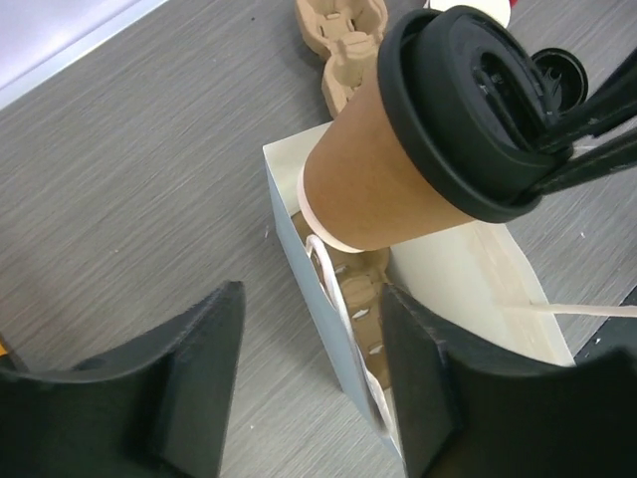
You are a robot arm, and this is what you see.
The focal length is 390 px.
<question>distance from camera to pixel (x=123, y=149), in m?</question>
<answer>Around 0.479 m.</answer>
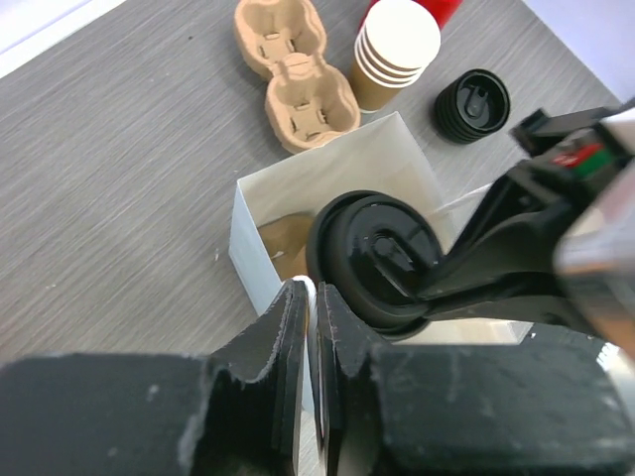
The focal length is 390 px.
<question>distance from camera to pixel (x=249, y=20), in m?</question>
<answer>Around 0.485 m.</answer>
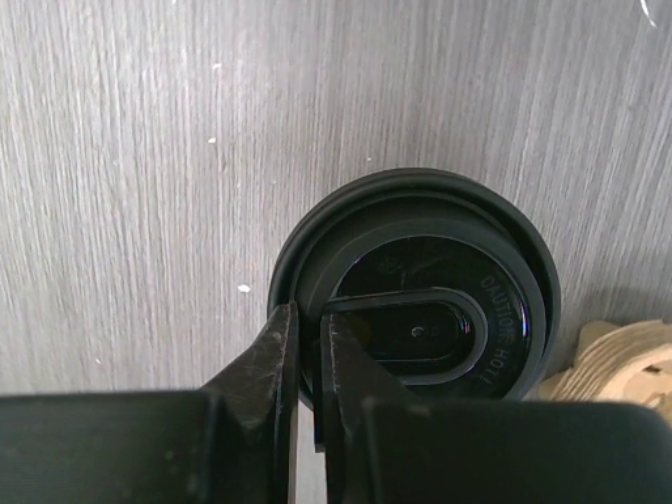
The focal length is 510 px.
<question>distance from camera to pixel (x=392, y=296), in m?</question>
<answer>Around 0.141 m.</answer>
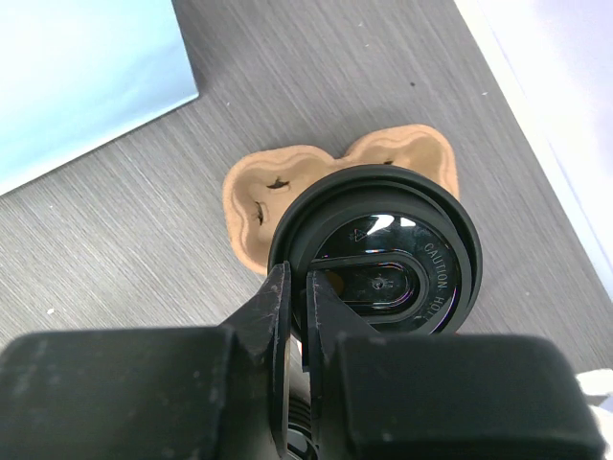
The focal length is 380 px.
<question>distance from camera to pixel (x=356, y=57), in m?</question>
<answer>Around 0.382 m.</answer>
